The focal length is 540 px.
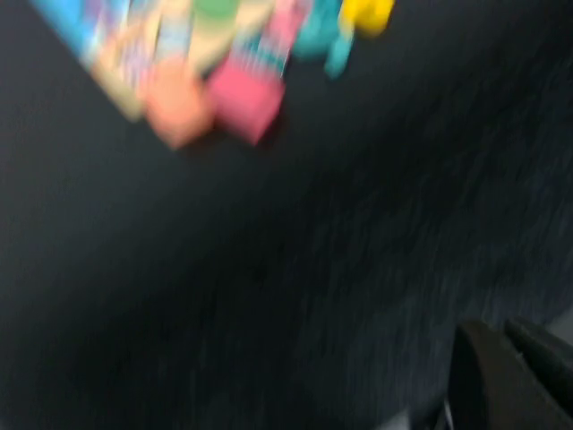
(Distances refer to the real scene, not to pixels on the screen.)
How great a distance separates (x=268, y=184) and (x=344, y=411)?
0.150 metres

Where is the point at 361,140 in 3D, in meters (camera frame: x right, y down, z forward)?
(0.048, -0.053, 0.360)

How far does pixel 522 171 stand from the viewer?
1.134ft

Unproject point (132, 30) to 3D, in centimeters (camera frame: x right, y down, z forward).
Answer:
(-11.3, -13.7, 39.8)

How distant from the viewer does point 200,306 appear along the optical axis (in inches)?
13.78

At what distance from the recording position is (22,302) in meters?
0.363

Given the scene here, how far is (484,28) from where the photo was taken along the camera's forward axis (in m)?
0.367

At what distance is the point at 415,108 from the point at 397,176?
1.88 inches

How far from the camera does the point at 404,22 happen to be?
0.374 meters

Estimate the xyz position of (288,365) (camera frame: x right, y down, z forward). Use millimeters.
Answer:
(0, 91, 338)

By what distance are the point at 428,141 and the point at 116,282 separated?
0.224m

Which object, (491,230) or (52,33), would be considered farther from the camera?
(52,33)

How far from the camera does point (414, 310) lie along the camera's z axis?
0.337 m

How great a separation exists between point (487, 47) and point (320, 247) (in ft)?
0.567

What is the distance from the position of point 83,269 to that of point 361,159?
198 mm

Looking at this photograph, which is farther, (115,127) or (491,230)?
(115,127)

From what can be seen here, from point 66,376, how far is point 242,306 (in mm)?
120

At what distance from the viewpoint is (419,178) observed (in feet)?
1.156

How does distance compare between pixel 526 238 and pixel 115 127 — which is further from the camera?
pixel 115 127

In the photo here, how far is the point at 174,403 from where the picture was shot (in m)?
0.340

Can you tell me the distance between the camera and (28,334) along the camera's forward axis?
358 mm
